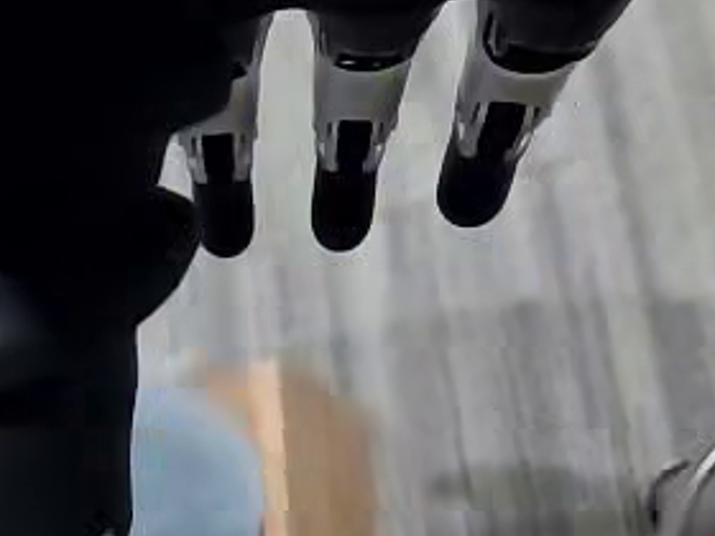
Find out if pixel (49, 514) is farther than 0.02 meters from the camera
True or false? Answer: true
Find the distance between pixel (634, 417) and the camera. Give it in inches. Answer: approx. 22.2 inches
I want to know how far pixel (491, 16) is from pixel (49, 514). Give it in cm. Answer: approx. 9.9 centimeters
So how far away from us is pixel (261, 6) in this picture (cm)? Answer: approx. 6.8 centimeters
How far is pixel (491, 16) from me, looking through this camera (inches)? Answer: approx. 4.9 inches
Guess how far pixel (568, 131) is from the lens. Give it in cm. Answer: approx. 64.5 centimeters
